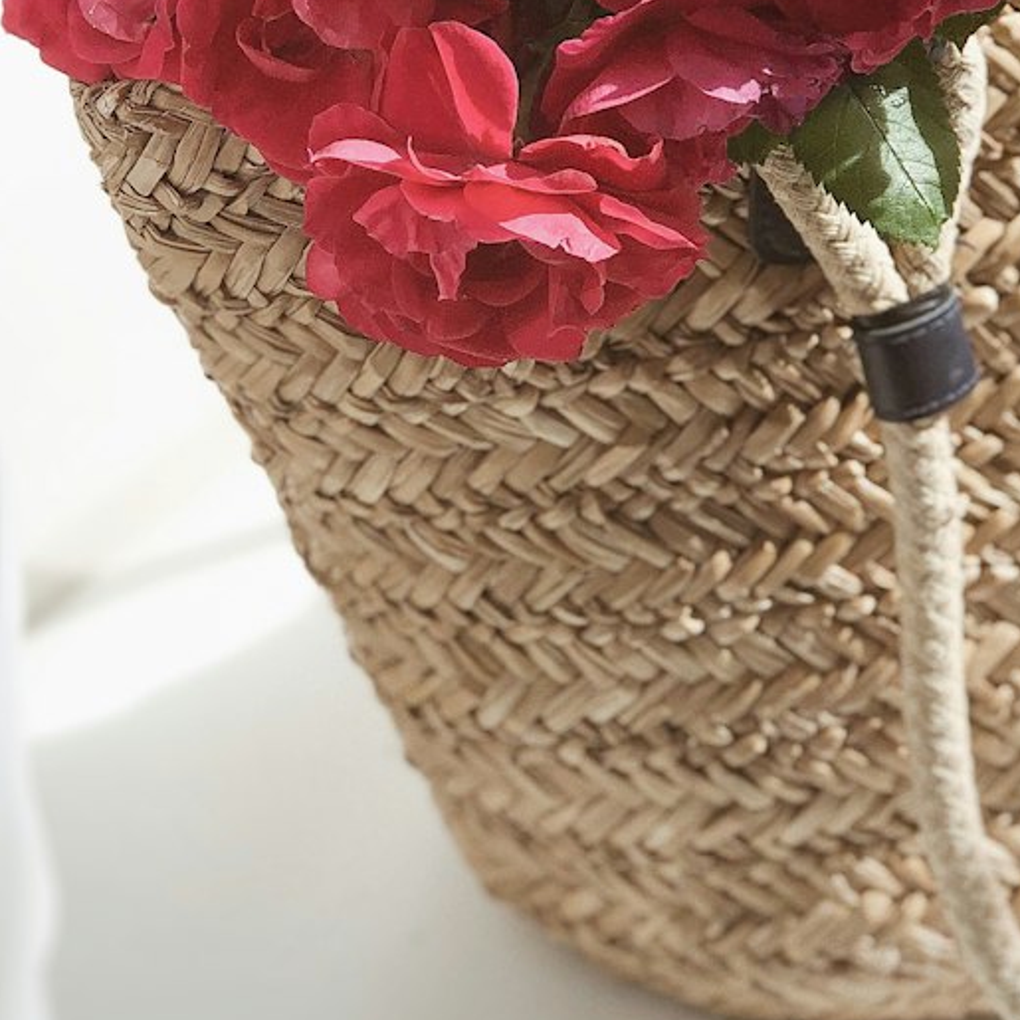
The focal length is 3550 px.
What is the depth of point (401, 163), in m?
0.72
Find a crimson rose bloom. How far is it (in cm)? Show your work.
Location: (486, 214)
Opposite edges: (315, 161), (686, 272)
Apparent size = √((686 − 315)² + (272 − 161)²) = 387 px
True size ≈ 8.0 cm
Depth = focal length × true size ÷ apparent size = 3550 × 8.0 ÷ 387 = 73.4 cm
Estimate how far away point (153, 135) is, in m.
0.83
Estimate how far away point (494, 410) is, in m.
0.85
